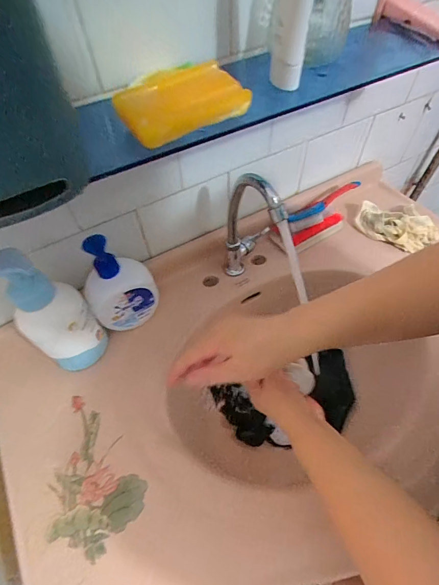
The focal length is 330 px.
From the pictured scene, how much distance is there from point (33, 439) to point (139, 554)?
19.5 centimetres

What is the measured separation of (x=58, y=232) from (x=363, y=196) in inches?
22.41

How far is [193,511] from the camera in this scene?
0.373 m

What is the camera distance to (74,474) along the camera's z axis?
0.401 meters

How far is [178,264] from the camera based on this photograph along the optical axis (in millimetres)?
552

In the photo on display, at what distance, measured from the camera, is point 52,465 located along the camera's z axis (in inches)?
16.10

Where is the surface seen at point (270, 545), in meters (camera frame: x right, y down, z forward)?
(0.054, 0.269, 0.348)

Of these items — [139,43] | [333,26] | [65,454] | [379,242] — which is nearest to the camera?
[333,26]

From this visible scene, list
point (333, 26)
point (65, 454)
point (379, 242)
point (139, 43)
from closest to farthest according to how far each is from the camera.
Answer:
point (333, 26)
point (65, 454)
point (139, 43)
point (379, 242)

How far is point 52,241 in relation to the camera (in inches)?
16.39

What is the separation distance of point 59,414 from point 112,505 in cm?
13.8

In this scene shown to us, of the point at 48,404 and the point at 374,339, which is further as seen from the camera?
the point at 48,404

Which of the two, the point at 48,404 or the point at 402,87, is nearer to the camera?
the point at 48,404

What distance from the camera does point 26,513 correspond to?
1.259 ft

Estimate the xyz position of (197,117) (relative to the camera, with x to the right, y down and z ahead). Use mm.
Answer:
(-19, -151, 283)

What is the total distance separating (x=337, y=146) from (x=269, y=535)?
0.613 m

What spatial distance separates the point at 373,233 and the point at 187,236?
1.099 feet

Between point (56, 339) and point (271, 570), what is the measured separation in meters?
0.357

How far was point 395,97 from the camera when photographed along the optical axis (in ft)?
1.822

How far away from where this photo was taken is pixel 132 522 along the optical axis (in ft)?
1.208

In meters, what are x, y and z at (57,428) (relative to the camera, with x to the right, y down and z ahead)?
(-0.214, 0.179, 0.434)

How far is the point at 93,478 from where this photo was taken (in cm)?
39.7

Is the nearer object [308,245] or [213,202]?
[213,202]
